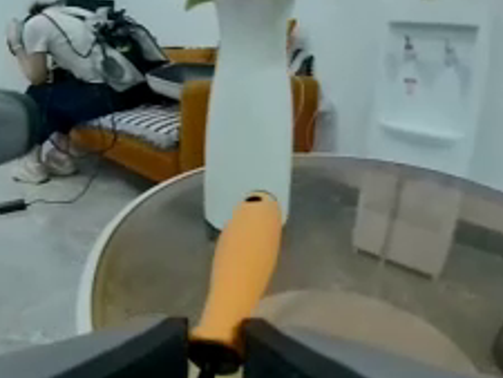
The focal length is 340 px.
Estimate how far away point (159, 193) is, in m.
0.441
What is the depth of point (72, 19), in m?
1.391
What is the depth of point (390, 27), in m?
0.875
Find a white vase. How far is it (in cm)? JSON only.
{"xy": [251, 110], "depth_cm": 31.1}
